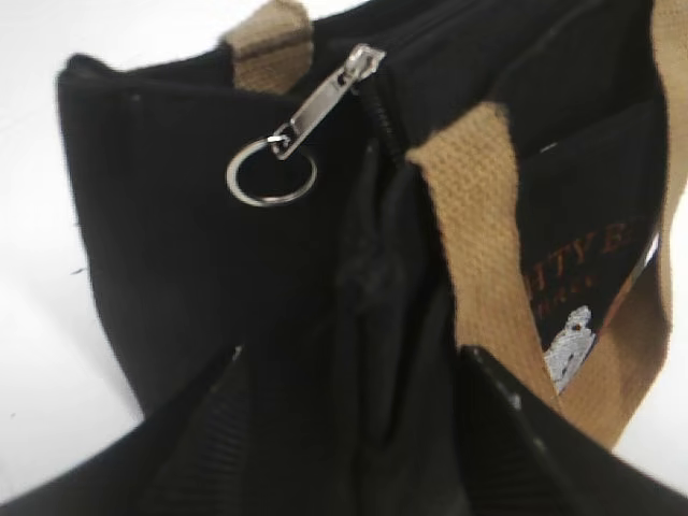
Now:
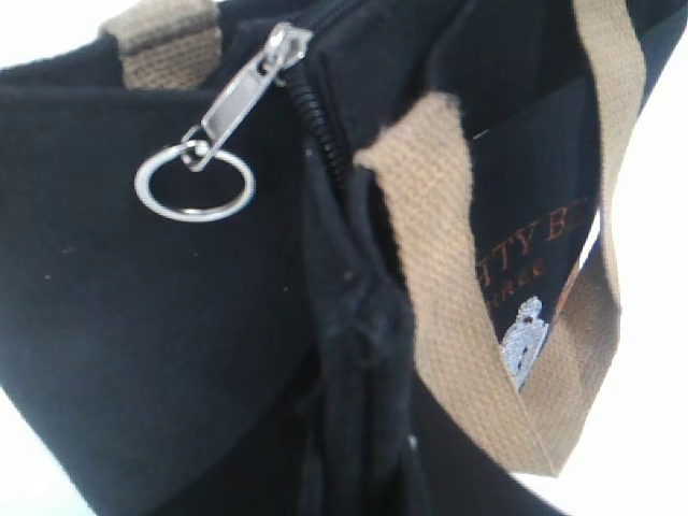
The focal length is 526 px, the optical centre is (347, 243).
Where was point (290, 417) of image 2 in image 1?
on the gripper
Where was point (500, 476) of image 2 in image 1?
on the gripper
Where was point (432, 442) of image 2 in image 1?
on the gripper
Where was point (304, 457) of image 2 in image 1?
on the gripper
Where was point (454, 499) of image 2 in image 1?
on the gripper
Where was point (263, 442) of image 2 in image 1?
on the gripper
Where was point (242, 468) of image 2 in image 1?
on the gripper
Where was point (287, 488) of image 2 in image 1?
on the gripper
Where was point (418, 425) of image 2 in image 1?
on the gripper
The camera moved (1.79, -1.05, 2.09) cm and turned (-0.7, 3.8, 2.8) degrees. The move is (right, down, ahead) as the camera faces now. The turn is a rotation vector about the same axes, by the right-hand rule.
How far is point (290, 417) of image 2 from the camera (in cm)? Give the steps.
Same point in image 1: it moves with the camera, so can't triangulate
Estimated depth ~ 8.5 cm
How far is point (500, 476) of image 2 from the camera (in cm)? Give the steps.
Same point in image 1: it moves with the camera, so can't triangulate
Estimated depth ~ 7.1 cm
